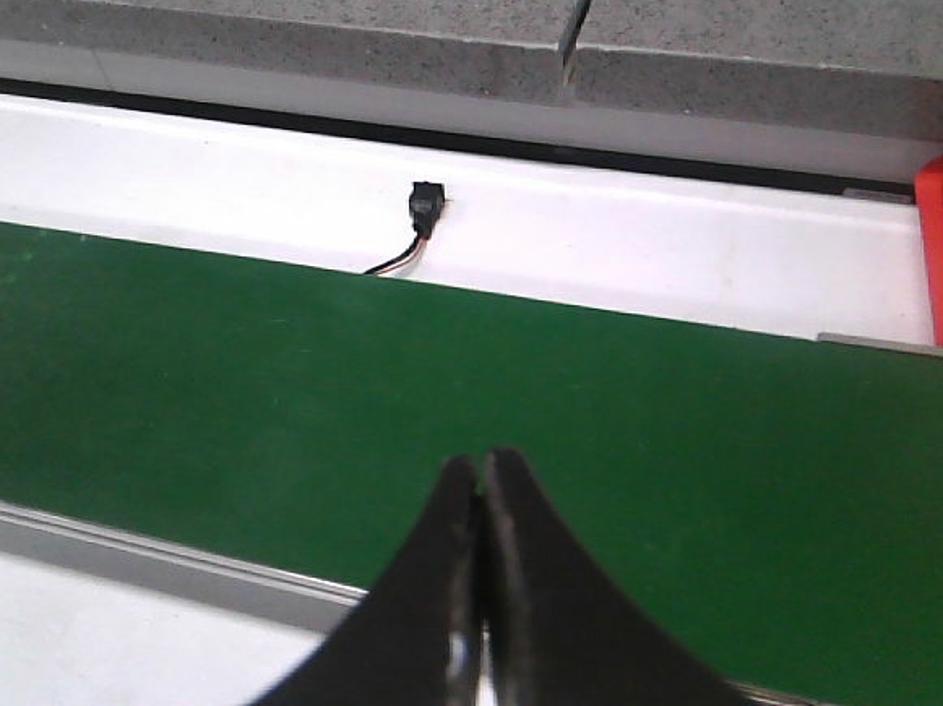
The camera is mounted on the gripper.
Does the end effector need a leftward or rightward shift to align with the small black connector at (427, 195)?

left

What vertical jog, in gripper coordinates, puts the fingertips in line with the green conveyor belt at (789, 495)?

0.106 metres down

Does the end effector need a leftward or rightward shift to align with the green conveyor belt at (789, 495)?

right

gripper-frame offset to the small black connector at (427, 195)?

0.036 metres left; 0.046 metres down; 0.398 metres forward

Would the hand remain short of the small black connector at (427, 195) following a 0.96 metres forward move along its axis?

no

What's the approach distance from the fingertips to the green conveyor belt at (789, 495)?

0.161 metres

